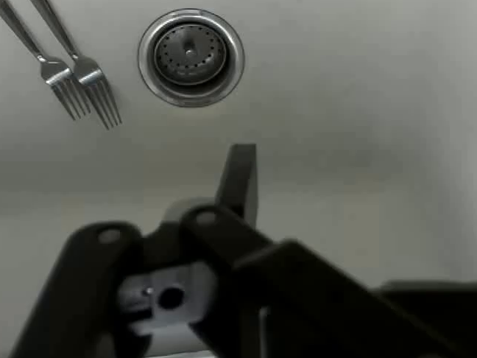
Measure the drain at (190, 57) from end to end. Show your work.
Physical size ≈ 11.3 cm
Edge pixels: (138, 57), (243, 57)
Apparent size = 243 - 138 = 105 px
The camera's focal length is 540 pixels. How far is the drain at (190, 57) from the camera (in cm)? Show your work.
Depth = focal length · physical size / apparent size = 540 · 11.3 / 105 = 58.1 cm
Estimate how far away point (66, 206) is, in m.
0.62
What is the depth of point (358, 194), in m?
0.68
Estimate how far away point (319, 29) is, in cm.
60.3
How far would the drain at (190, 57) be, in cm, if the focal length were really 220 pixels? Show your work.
Depth = focal length · physical size / apparent size = 220 · 11.3 / 105 = 23.7 cm
